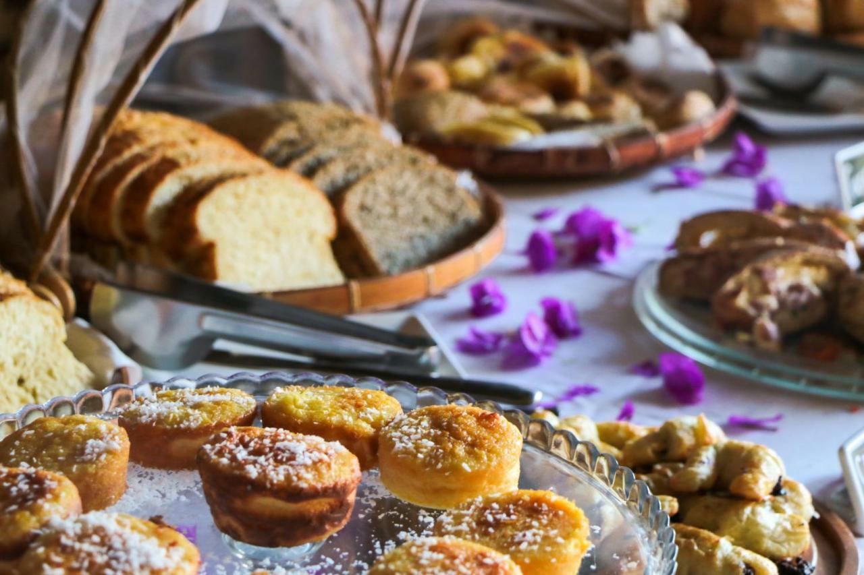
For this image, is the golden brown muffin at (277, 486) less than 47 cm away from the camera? no
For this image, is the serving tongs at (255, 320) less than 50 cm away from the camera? no
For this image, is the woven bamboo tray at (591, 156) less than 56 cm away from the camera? no
